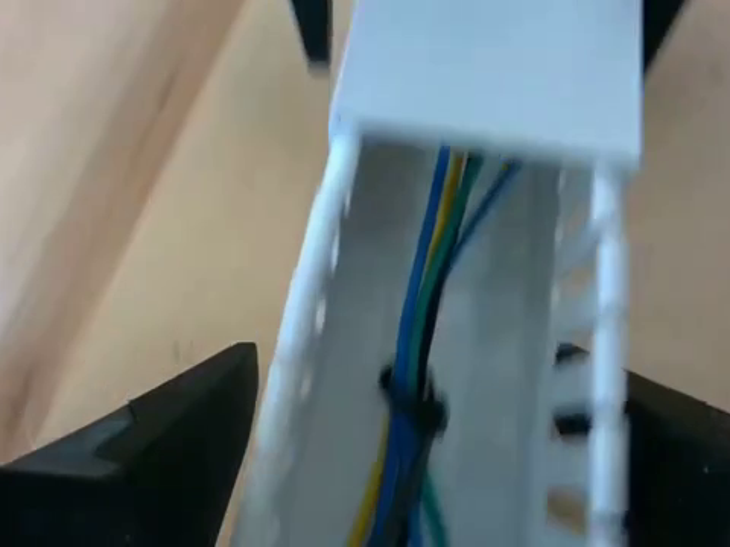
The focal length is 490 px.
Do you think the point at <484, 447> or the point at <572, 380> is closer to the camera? point at <572, 380>
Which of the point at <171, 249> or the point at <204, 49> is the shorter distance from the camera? point at <171, 249>
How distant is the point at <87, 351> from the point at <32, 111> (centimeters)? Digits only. 8.6
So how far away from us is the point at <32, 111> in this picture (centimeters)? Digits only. 16.1
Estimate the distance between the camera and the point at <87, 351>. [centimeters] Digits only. 13.7
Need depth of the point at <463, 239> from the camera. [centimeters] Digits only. 14.6
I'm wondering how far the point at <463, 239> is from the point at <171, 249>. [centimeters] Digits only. 8.7
